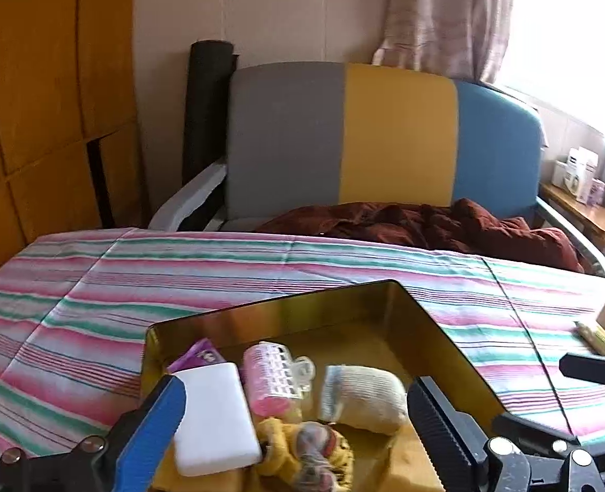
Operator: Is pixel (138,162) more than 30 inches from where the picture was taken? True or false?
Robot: true
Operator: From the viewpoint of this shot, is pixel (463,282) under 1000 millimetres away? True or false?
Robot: true
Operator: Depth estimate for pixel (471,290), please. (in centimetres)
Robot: Estimated at 42.8 centimetres.
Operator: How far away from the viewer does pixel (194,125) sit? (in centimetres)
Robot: Looks like 106.3 centimetres.
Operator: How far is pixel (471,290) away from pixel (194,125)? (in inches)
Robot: Best guess: 40.8 inches.
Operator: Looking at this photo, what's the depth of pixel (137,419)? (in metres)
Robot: Roughly 0.075 metres.
